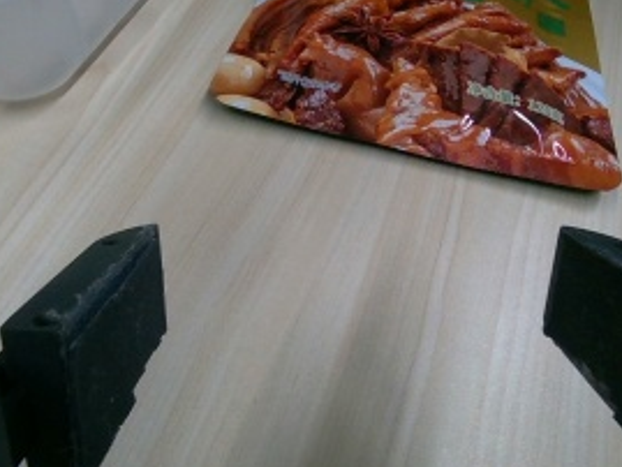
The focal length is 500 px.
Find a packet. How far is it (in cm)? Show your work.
Position in the image: (415, 49)
Endpoints: (220, 67), (597, 67)
Size in the image = 597 − 220 = 377 px
Physical size ≈ 16.7 cm
Distance from the camera = focal length × physical size ÷ size in the image = 500 × 16.7 ÷ 377 = 22.1 cm
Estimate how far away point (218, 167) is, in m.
0.186
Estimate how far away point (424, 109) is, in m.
0.196
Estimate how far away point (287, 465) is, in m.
0.135
